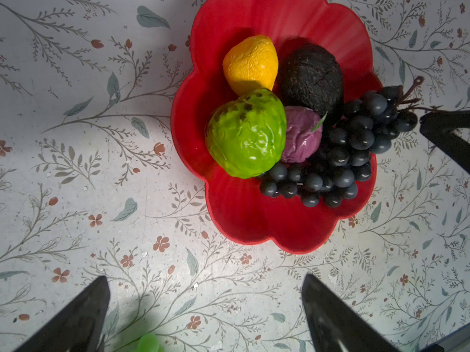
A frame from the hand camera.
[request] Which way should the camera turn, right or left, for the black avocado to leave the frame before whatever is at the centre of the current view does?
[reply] Left.
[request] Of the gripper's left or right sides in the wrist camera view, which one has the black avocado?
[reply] Right.
